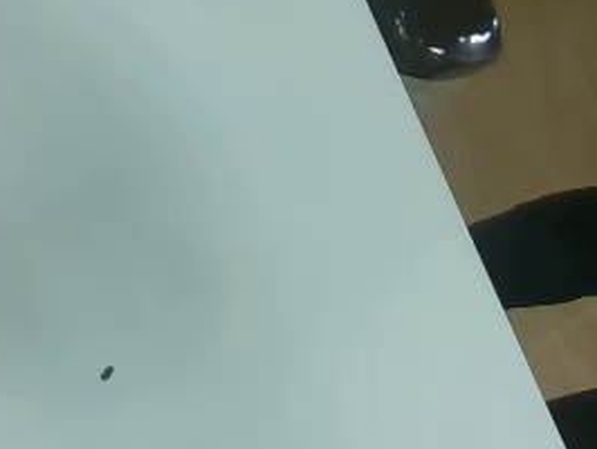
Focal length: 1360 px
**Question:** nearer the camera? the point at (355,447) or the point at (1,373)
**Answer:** The point at (1,373).

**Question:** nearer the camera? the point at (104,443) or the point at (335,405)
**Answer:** The point at (104,443).

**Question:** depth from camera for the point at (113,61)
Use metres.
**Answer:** Approx. 0.501 m.

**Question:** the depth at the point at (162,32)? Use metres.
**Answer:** Approx. 0.534 m.

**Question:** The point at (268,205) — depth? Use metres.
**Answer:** Approx. 0.549 m.

